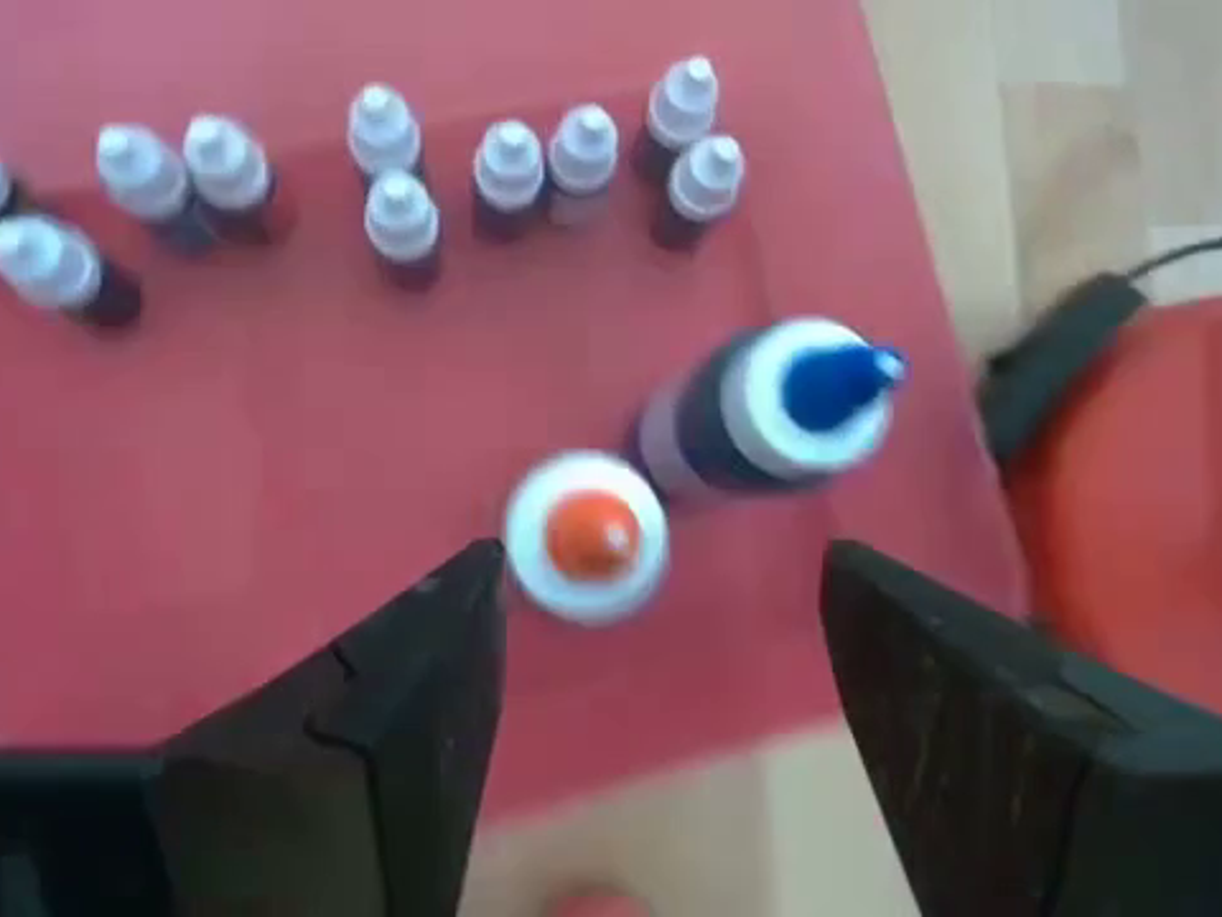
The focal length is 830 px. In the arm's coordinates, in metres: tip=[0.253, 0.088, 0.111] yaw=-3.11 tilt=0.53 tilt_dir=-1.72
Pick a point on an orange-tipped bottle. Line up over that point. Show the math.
Orange-tipped bottle: at (586, 538)
Where the gripper would land: (628, 595)
Gap right in the picture ≈ -0.008 m
Gap up in the picture ≈ 0.009 m
Picture right, in the arm's axes = (cos(yaw), sin(yaw)) = (cos(-3.11), sin(-3.11)) = (-1.000, -0.032)
Picture up, in the arm's axes = (-sin(yaw), cos(yaw)) = (0.032, -1.000)
Move = gap right × picture right + gap up × picture up = -0.008 × (-1.000, -0.032) + 0.009 × (0.032, -1.000) = (0.008, -0.009) m
New position = tip + move = (0.253, 0.088) + (0.008, -0.009) = (0.261, 0.079) m
Length of the move = √(0.008² + (-0.009)²) = 0.012 m
Lined up before moving (within 0.02 m)? 0.012 < 0.02, so yes
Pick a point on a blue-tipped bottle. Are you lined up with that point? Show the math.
Blue-tipped bottle: at (775, 406)
Where the gripper would land: (628, 595)
Gap right in the picture ≈ 0.026 m
Gap up in the picture ≈ 0.033 m
Picture right, in the arm's axes = (cos(yaw), sin(yaw)) = (cos(-3.11), sin(-3.11)) = (-1.000, -0.032)
Picture up, in the arm's axes = (-sin(yaw), cos(yaw)) = (0.032, -1.000)
Move = gap right × picture right + gap up × picture up = 0.026 × (-1.000, -0.032) + 0.033 × (0.032, -1.000) = (-0.025, -0.034) m
New position = tip + move = (0.253, 0.088) + (-0.025, -0.034) = (0.228, 0.054) m
Length of the move = √((-0.025)² + (-0.034)²) = 0.042 m
Lined up (within 0.02 m)? 0.042 ≥ 0.02, so no
